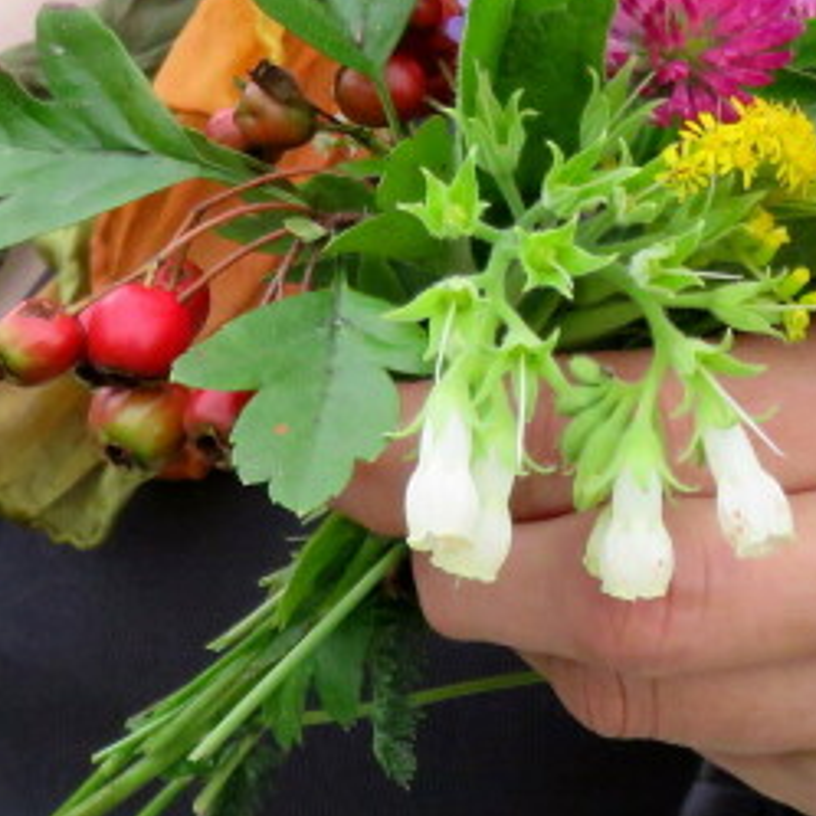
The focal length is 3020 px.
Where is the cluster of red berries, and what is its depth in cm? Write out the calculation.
Pixel: (126, 371)
Endpoints: (21, 303), (227, 440)
Apparent size = sqrt((227 - 21)^2 + (440 - 303)^2) = 247 px
True size ≈ 3.2 cm
Depth = focal length * true size / apparent size = 3020 * 3.2 / 247 = 39.1 cm
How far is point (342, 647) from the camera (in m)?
0.41
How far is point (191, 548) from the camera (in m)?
0.52
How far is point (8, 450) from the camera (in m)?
0.50
